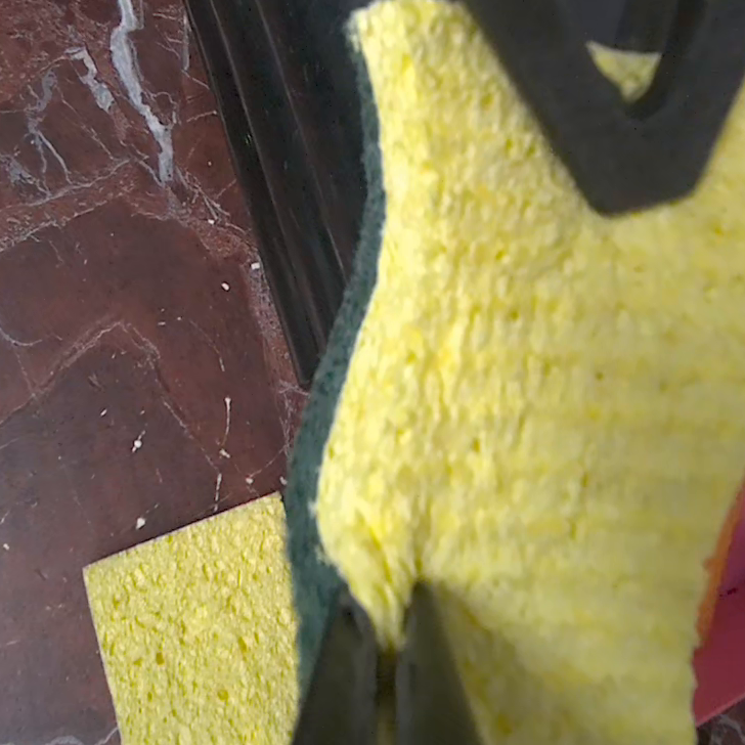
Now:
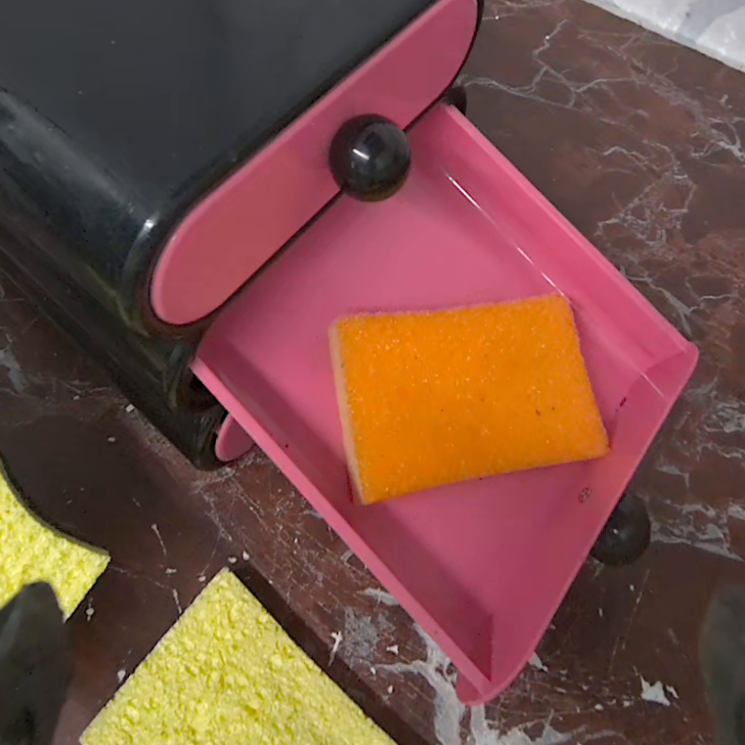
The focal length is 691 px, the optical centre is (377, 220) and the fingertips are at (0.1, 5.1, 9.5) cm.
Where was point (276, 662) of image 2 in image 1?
[284, 616]
